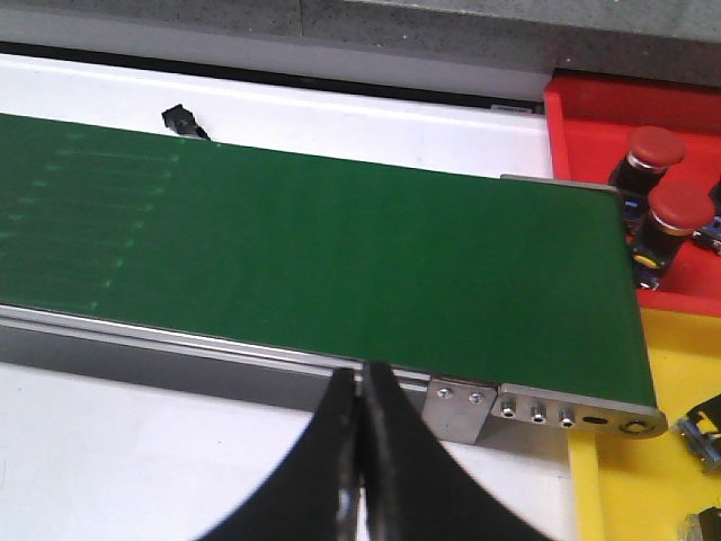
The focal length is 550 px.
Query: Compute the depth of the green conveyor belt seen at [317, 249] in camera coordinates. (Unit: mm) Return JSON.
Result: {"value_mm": 325}
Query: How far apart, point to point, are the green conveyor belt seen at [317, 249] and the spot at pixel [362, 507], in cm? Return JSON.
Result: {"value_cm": 23.7}
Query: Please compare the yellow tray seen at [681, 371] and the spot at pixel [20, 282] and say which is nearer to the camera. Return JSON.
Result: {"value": "spot at pixel [20, 282]"}
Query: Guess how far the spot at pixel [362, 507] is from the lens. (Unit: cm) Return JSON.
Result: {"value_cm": 9.3}
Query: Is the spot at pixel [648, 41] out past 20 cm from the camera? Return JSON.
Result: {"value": true}
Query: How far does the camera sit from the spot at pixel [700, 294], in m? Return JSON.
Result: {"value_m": 0.392}
